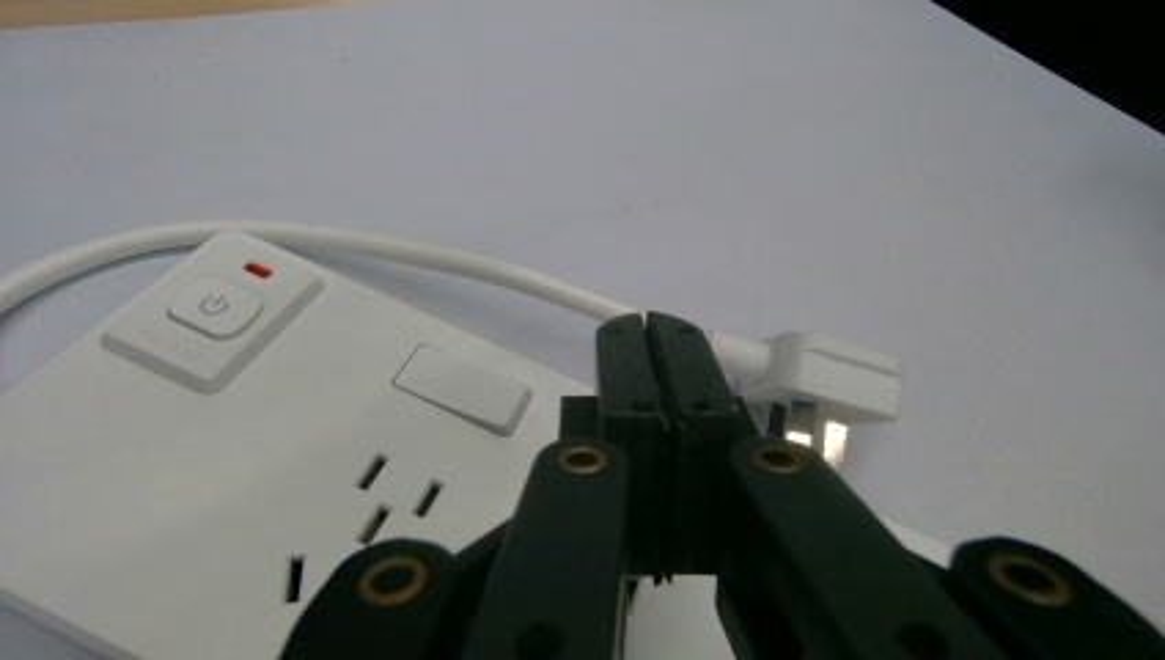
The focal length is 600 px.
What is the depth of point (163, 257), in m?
0.17
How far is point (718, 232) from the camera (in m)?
0.23
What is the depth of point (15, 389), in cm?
11.6
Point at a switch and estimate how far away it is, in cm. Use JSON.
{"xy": [460, 386], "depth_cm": 13.6}
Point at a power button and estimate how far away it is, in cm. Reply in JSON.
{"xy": [215, 309], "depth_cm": 13.4}
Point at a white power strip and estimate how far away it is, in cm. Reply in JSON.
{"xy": [273, 422], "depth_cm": 12.3}
